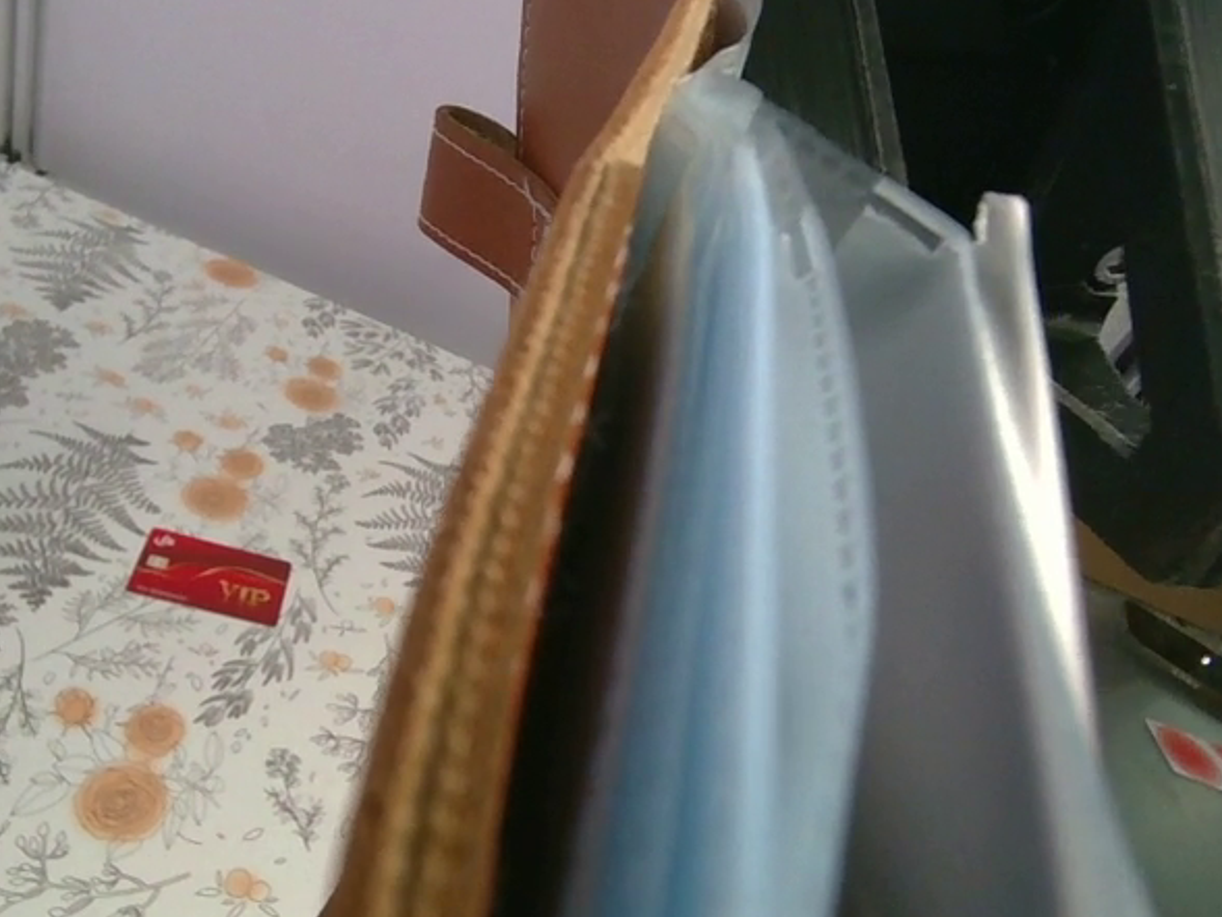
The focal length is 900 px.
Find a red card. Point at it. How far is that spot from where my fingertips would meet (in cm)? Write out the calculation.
Where the fingertips would meet: at (498, 814), depth ≈ 9.5 cm
Red card: at (223, 579), depth ≈ 52.3 cm
Ahead = object depth - fingertip depth = 52.3 - 9.5 = 42.8 cm
Right of the fingertips ≈ -15.2 cm
Down from the fingertips ≈ 1.8 cm
Total distance = sqrt(ahead^2 + right^2 + down^2) = sqrt(42.8^2 + (-15.2)^2 + 1.8^2) = 45.5 cm
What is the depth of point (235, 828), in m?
0.415
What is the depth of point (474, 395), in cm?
76.9
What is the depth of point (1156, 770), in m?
0.690
